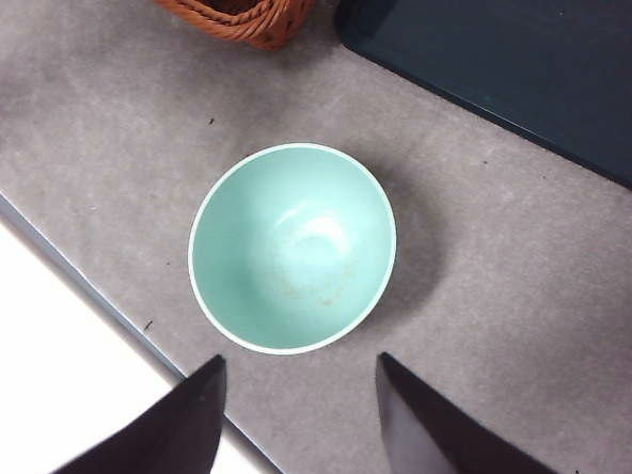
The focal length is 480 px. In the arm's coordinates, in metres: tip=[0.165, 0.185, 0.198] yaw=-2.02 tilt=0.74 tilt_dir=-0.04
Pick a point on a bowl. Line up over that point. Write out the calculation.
Bowl: at (291, 245)
Spot straight below the gripper: (398, 391)
Gap right in the image: about -0.065 m
Gap up in the image: about 0.093 m
Image right, in the arm's axes = (cos(yaw), sin(yaw)) = (cos(-2.02), sin(-2.02)) = (-0.434, -0.901)
Image up, in the arm's axes = (-sin(yaw), cos(yaw)) = (0.901, -0.434)
Move = gap right * image right + gap up * image up = -0.065 * (-0.434, -0.901) + 0.093 * (0.901, -0.434) = (0.112, 0.018) m
New position = tip + move = (0.165, 0.185) + (0.112, 0.018) = (0.277, 0.203) m
Distance to move = sqrt(0.112^2 + 0.018^2) = 0.113 m
Lined up before the move (within 0.02 m)? 0.113 >= 0.02, so no
